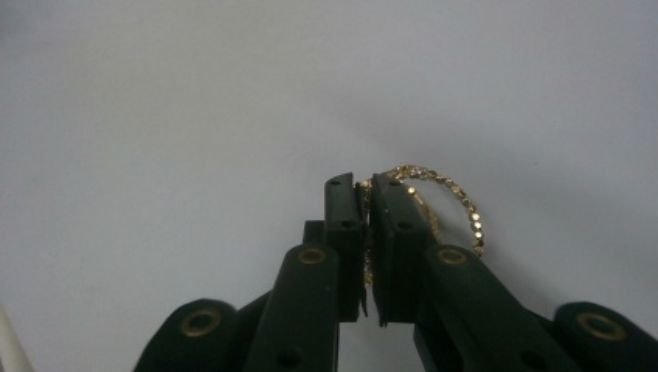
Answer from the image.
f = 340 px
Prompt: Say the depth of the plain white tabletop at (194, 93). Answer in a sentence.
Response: That's 18.2 centimetres.

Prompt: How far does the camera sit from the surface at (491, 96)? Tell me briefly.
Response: Approximately 14.9 centimetres.

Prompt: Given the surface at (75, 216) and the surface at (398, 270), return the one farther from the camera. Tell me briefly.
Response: The surface at (75, 216), I'd say.

